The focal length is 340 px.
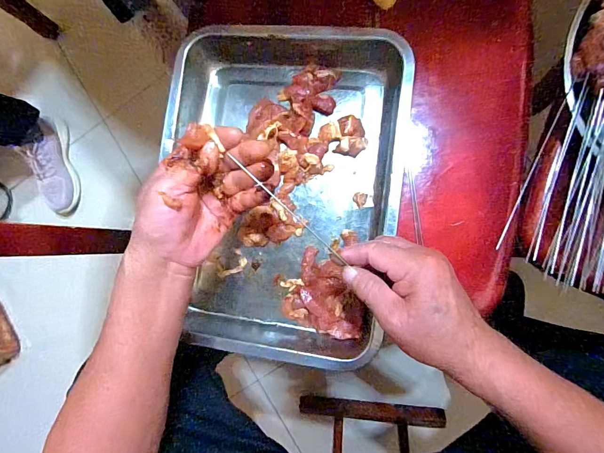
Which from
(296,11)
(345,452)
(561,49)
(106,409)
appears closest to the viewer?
(106,409)

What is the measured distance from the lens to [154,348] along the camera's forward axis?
0.955 ft

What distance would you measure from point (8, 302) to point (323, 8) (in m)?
1.101

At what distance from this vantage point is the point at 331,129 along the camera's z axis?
1.219ft

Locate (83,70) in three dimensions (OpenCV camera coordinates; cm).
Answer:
(-63.2, -45.0, 97.1)

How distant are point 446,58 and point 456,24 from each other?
42 mm

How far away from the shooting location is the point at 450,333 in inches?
9.19

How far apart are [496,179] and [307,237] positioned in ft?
0.701

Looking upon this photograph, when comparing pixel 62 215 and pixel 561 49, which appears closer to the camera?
pixel 561 49

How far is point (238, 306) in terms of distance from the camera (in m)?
0.390

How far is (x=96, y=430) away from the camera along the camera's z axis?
271mm

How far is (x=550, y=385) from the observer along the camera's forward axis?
0.785 feet

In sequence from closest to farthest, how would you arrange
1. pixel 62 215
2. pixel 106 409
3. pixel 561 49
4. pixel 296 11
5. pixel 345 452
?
pixel 106 409, pixel 561 49, pixel 296 11, pixel 345 452, pixel 62 215

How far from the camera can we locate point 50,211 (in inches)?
34.97

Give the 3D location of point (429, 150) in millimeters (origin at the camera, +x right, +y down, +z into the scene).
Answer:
(141, -84, 372)

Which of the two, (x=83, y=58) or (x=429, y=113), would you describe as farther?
(x=83, y=58)

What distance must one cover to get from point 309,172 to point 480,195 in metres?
0.187

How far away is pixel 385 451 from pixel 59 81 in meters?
1.305

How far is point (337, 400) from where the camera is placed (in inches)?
30.87

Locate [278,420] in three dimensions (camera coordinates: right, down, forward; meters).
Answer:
(-0.055, 0.456, 0.789)

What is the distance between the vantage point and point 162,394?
305 millimetres

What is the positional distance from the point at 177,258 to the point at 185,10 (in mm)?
351

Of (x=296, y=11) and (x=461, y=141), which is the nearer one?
(x=461, y=141)
